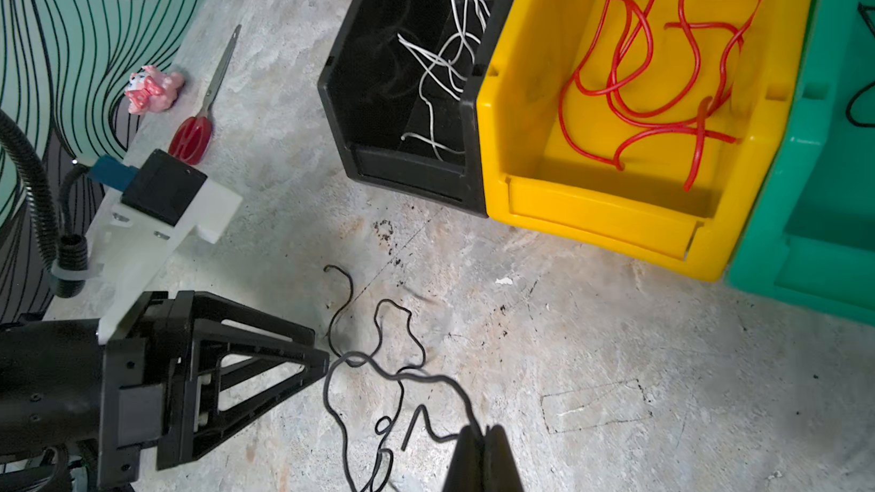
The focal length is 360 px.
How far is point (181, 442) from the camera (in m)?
0.18
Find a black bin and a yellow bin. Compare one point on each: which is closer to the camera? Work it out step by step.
Black bin: at (375, 108), depth ≈ 26.6 cm
Yellow bin: at (556, 193), depth ≈ 18.4 cm
Depths: 18.4 < 26.6
Answer: yellow bin
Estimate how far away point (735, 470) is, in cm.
16.5
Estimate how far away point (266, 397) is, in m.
0.22
